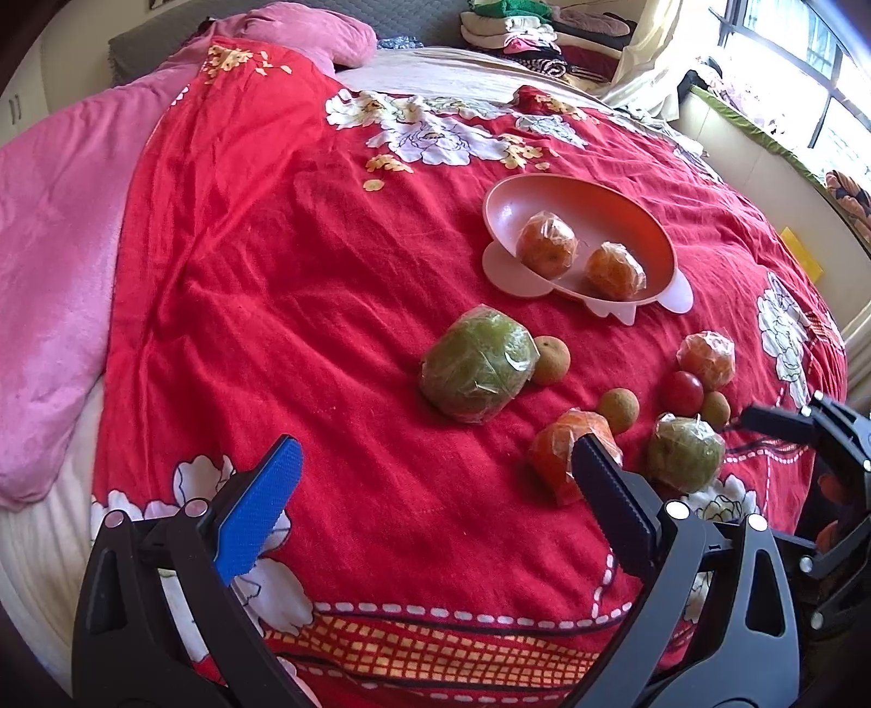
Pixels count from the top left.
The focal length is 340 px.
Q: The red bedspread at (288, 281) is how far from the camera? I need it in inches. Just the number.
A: 7.8
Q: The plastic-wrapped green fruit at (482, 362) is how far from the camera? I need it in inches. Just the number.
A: 5.4
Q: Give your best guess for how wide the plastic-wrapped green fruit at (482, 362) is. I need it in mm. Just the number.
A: 52
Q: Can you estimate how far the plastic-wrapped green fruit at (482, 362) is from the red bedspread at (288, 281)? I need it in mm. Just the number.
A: 136
